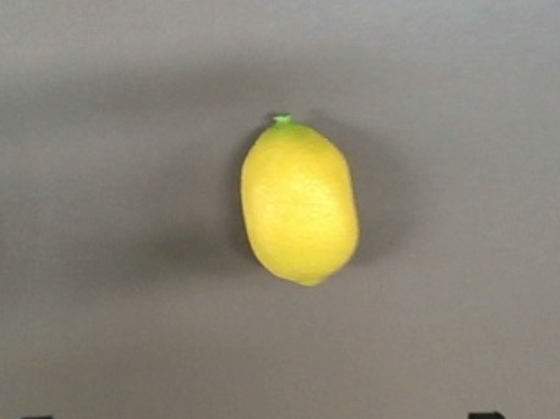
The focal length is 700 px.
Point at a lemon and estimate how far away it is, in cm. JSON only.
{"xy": [299, 213], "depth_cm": 34.8}
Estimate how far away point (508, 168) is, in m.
0.400
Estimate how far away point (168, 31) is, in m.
0.389
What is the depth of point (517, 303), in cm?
41.8
